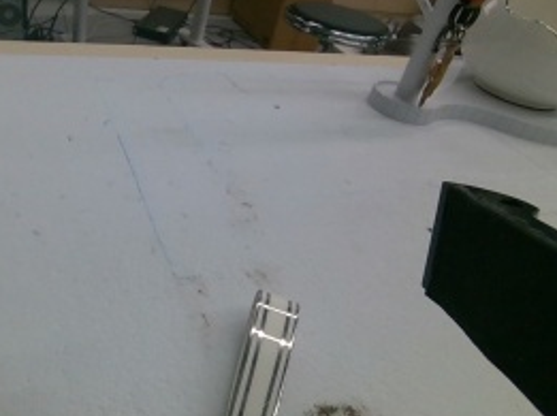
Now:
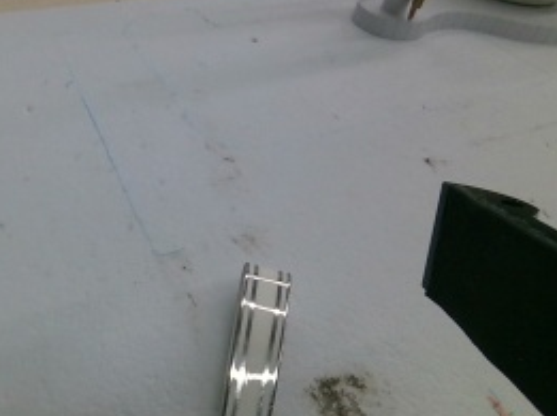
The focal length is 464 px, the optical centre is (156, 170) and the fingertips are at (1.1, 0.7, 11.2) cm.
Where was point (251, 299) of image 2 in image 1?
[260, 326]
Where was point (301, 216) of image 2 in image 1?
[311, 262]
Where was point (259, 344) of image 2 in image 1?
[266, 364]
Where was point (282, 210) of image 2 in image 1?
[293, 254]
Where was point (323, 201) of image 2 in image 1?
[331, 251]
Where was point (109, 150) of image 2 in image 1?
[139, 182]
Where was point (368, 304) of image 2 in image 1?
[368, 345]
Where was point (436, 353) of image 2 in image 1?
[430, 398]
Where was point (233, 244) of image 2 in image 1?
[246, 277]
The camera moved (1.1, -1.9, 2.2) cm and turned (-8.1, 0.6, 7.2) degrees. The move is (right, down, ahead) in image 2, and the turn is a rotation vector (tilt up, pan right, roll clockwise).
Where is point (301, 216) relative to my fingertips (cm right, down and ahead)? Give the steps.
In image 1: (311, 262)
Lens distortion: small
Corrected for the turn = (311, 262) rotated by (8.1, -0.6, -7.2) degrees = (309, 176)
Disparity in y = 176 - 216 = -40 px
Pixels from centre = 176 - 170 = 6 px
Depth = (focal length · move down - pixels from centre · move ahead) / disparity = (464 · (-1.9) - 6 · 2.2) / (-40) = (-881.6 - 13.2) / (-40) = -894.8 / (-40) = 22.4 cm
Right of the camera = (x - centre x) · depth / focal length = (301 - 156) · 22.4 / 464 = 7.0 cm
Down from the camera = (y - centre y) · depth / focal length = (216 - 170) · 22.4 / 464 = 2.2 cm
From the fingertips = (right, down, depth) - fingertips = (7.0, 2.2, 22.4) - (1.1, 0.7, 11.2) = (5.9, 1.5, 11.2) cm
Between the fingers? no
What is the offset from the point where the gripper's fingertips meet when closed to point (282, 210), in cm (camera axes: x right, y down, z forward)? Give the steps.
In image 1: (293, 254)
Lens distortion: small
Corrected for the turn = (293, 254) rotated by (8.1, -0.6, -7.2) degrees = (291, 170)
Disparity in y = 170 - 210 = -40 px
Pixels from centre = 170 - 170 = 0 px
Depth = (focal length · move down - pixels from centre · move ahead) / disparity = (464 · (-1.9) - 0 · 2.2) / (-40) = (-881.6 - 0) / (-40) = -881.6 / (-40) = 22.0 cm
Right of the camera = (x - centre x) · depth / focal length = (282 - 156) · 22.0 / 464 = 6.0 cm
Down from the camera = (y - centre y) · depth / focal length = (210 - 170) · 22.0 / 464 = 1.9 cm
From the fingertips = (right, down, depth) - fingertips = (6.0, 1.9, 22.0) - (1.1, 0.7, 11.2) = (4.9, 1.2, 10.8) cm
Between the fingers? no
